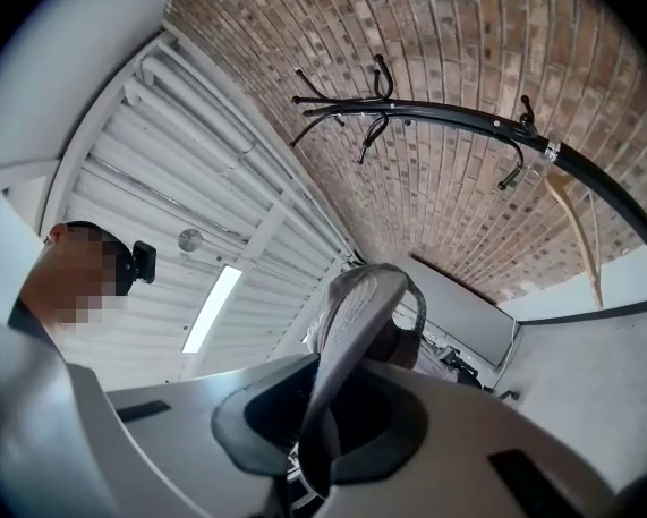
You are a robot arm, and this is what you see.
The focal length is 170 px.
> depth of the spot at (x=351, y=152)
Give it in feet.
3.5ft
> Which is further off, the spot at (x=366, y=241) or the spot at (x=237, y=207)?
The spot at (x=366, y=241)
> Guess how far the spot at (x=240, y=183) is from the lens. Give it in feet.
5.4ft
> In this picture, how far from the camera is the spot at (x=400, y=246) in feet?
6.5ft
